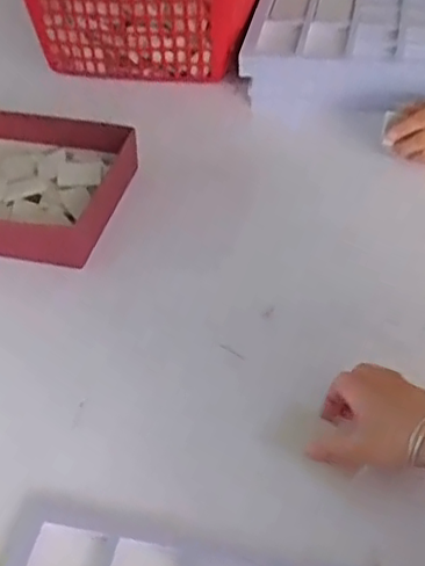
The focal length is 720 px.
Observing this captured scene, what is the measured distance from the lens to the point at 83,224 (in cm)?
83.7

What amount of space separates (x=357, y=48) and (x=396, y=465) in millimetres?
664

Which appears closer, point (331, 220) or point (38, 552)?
point (38, 552)

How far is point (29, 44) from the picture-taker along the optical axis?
107.9 cm

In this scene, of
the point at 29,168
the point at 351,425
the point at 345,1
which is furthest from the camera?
the point at 345,1

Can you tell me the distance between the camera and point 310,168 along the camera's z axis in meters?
0.971

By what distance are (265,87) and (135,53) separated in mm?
196

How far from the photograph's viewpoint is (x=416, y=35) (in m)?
1.054

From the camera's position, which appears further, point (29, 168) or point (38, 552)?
point (29, 168)

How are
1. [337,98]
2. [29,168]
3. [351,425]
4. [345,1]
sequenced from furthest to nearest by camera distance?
[345,1], [337,98], [29,168], [351,425]

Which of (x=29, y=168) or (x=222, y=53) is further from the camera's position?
(x=222, y=53)

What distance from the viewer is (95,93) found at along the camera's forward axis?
1076 millimetres

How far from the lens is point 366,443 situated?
0.585 meters

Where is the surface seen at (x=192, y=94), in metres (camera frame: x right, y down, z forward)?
(-0.032, -0.260, 1.060)

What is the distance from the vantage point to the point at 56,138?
0.955m

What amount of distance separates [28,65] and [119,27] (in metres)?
0.145

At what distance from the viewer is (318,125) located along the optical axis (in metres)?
1.008

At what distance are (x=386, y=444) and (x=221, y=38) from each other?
2.178ft

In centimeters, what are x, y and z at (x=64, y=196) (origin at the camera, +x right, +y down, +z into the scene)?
(-17.6, -10.1, 86.3)

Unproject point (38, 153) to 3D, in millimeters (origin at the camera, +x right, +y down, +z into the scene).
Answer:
(-226, -166, 948)

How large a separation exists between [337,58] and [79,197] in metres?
0.407

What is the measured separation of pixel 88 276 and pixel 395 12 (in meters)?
0.620

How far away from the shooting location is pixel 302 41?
3.491ft
